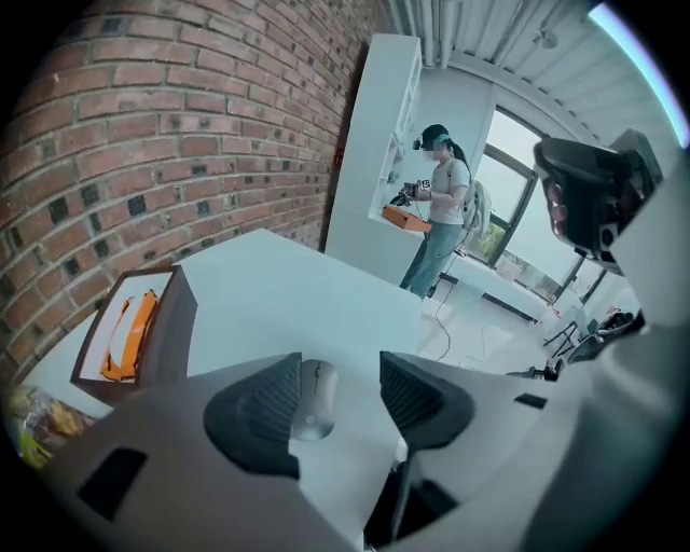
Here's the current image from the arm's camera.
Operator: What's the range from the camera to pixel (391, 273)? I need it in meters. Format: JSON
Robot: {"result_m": 1.076}
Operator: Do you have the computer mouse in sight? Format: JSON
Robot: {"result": true}
